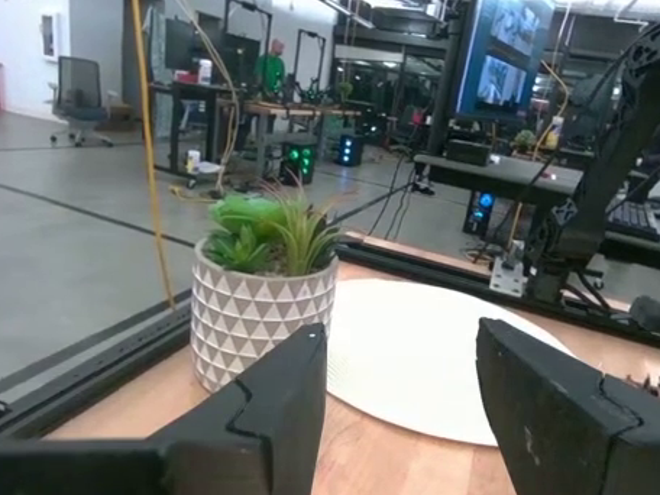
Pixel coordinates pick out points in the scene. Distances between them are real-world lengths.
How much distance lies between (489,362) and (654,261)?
124.0 centimetres

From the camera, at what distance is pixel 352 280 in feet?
2.41

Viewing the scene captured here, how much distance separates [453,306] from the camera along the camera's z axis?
688mm

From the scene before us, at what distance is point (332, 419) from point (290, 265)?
0.14 metres

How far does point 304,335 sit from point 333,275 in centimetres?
33.0

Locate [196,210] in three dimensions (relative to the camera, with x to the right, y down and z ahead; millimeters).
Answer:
(-1065, -294, 3812)

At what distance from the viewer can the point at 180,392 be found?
0.43 metres

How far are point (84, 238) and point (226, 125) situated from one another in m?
2.28

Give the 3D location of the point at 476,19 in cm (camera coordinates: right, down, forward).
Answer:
(35.8, -55.4, 112.3)

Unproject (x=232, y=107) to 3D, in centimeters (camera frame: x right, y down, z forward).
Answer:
(-97.4, -140.0, 477.1)

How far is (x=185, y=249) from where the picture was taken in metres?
3.07

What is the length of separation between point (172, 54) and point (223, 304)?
15.845 ft

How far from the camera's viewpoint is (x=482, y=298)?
0.75 m

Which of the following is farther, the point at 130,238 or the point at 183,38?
the point at 183,38

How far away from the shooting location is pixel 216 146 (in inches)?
192.78

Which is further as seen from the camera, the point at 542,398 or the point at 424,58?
the point at 424,58

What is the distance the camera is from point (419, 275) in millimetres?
780

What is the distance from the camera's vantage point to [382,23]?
16.749 feet

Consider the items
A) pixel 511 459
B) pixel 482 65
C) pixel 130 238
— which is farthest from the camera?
pixel 130 238

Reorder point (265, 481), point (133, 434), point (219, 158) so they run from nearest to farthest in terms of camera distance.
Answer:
point (265, 481) < point (133, 434) < point (219, 158)

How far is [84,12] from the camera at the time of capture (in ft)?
18.05

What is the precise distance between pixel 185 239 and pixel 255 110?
6.494ft
